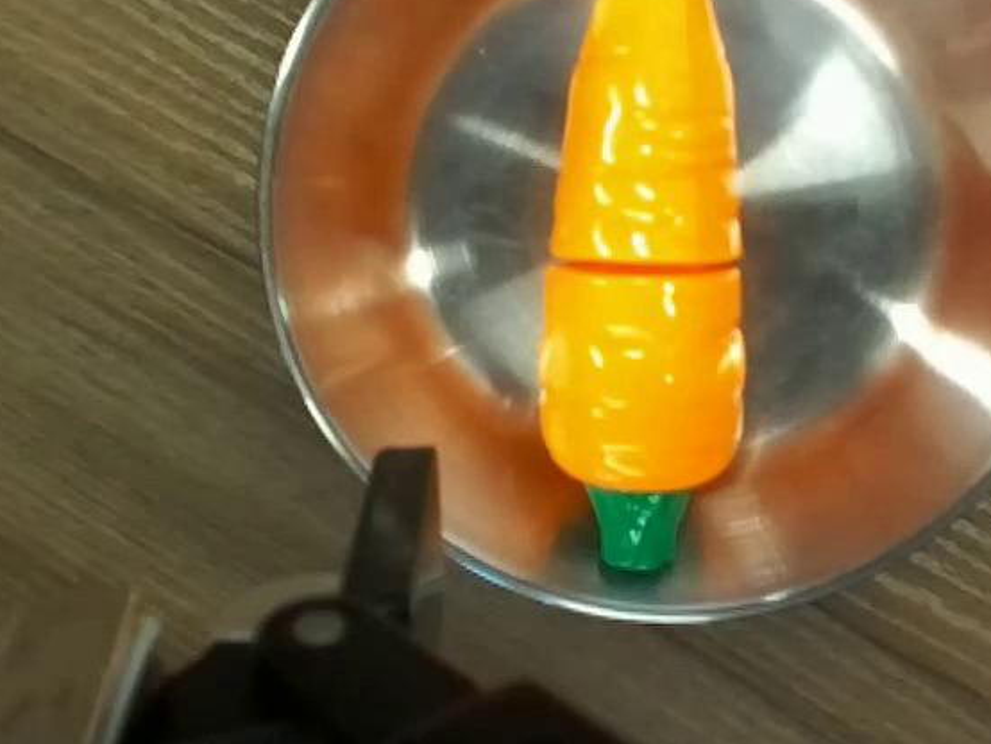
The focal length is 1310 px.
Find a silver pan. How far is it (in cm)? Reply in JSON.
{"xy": [913, 92], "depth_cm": 22.5}
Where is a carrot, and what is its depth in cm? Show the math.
Location: (643, 285)
Edge pixels: (553, 234), (739, 234)
Span in pixels = 739 − 553 = 186 px
Actual span ≈ 2.9 cm
Depth = focal length × actual span ÷ span in pixels = 1310 × 2.9 ÷ 186 = 20.4 cm
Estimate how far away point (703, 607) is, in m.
0.224
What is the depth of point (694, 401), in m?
0.205
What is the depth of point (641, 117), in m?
0.199
